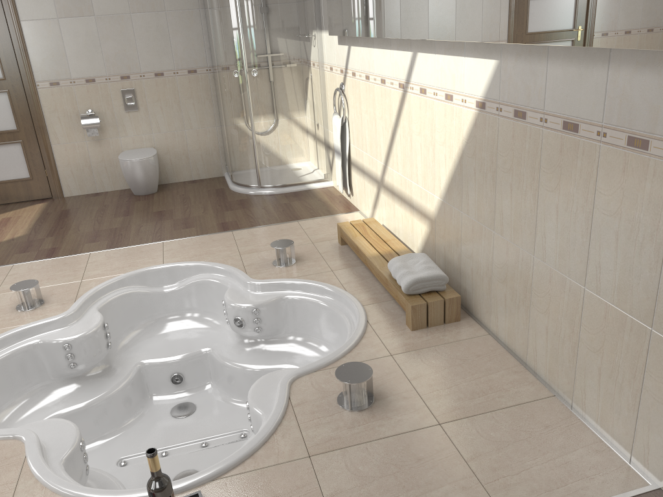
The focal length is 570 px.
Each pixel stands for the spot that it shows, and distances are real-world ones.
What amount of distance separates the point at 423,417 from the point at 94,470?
1.52m

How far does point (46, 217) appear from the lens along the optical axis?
16.2 feet

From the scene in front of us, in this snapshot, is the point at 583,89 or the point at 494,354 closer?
the point at 583,89

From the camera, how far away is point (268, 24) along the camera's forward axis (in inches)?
182

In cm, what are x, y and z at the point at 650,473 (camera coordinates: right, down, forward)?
(101, 72, 183)

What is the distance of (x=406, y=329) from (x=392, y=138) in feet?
4.35

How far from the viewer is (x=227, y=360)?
133 inches

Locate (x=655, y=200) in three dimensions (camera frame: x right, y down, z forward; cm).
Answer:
(92, -14, 163)

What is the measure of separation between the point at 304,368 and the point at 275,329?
0.89 m

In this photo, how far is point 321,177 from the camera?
17.0 ft

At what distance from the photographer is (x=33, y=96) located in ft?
16.8

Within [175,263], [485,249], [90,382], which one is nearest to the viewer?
[485,249]

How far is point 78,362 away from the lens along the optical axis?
310 cm

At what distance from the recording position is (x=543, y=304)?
226cm

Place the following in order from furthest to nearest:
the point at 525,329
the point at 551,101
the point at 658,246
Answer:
the point at 525,329 → the point at 551,101 → the point at 658,246

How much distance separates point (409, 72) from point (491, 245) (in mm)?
1148

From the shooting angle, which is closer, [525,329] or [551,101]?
[551,101]

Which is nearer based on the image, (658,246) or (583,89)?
(658,246)

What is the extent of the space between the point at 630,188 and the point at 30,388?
2.99 metres

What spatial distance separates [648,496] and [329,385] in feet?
3.91

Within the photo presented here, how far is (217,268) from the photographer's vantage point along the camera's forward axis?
364 centimetres

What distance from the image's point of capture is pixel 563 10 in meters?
1.75

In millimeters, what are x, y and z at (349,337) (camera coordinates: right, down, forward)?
(88, 442, 2852)
